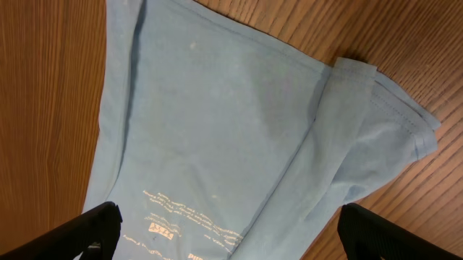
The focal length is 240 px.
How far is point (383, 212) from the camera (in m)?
0.250
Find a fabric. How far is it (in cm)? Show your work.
Position in the image: (255, 136)
Opposite edges: (100, 123), (415, 159)
Apparent span = sqrt((415 - 100)^2 + (159 - 123)^2) = 317 px
Real span ≈ 35.3 cm
Distance from the camera = focal length * real span / apparent span = 240 * 35.3 / 317 = 26.7 cm
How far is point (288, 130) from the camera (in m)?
0.241
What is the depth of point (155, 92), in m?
0.265
